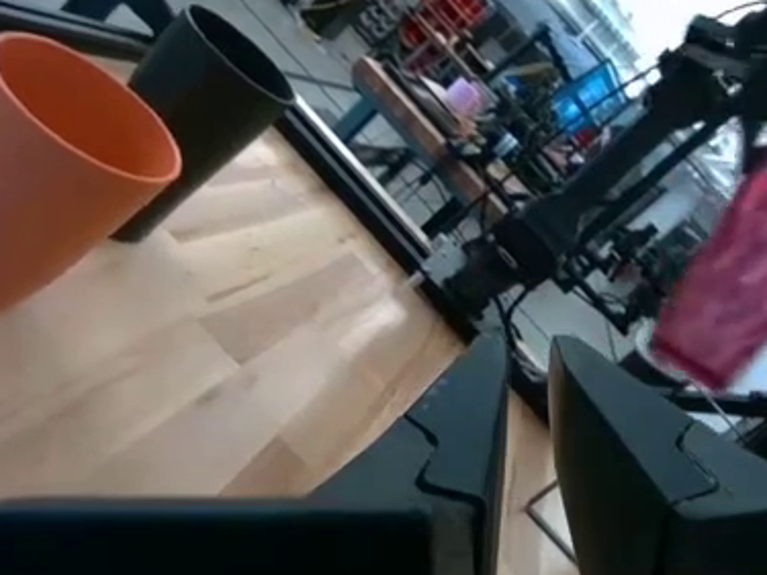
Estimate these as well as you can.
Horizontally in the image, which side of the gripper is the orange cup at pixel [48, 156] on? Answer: left
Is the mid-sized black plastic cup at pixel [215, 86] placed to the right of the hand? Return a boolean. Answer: false
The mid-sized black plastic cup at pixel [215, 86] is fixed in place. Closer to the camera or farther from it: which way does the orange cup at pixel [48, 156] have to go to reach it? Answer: farther
